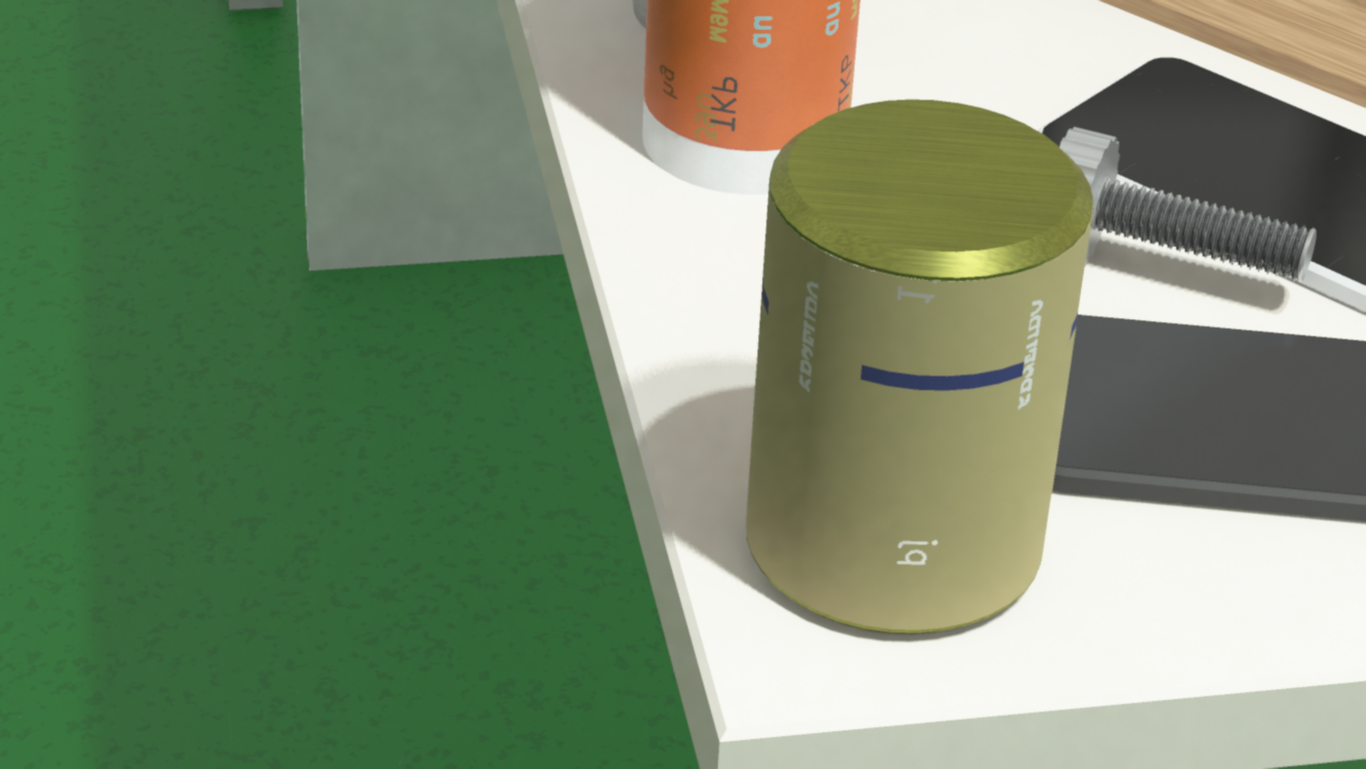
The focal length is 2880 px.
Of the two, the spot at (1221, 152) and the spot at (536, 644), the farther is the spot at (536, 644).
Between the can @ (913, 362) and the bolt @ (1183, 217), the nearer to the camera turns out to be the can.
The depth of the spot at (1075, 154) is 0.808 meters.
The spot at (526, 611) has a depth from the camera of 2.071 meters.
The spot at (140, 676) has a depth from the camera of 1.998 meters.
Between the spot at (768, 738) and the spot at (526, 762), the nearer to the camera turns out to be the spot at (768, 738).
